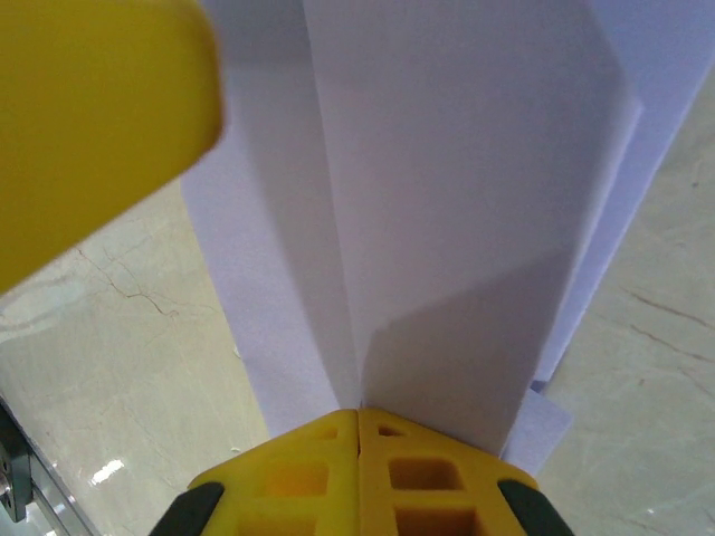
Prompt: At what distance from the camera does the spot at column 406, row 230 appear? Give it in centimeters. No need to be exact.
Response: 7 cm

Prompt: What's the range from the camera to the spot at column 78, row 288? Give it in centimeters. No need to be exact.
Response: 17 cm

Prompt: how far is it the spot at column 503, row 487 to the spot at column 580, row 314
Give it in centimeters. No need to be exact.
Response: 3 cm

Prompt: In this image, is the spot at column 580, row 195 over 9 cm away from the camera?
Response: no

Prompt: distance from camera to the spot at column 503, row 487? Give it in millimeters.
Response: 61 mm

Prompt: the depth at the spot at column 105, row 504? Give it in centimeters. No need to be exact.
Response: 20 cm

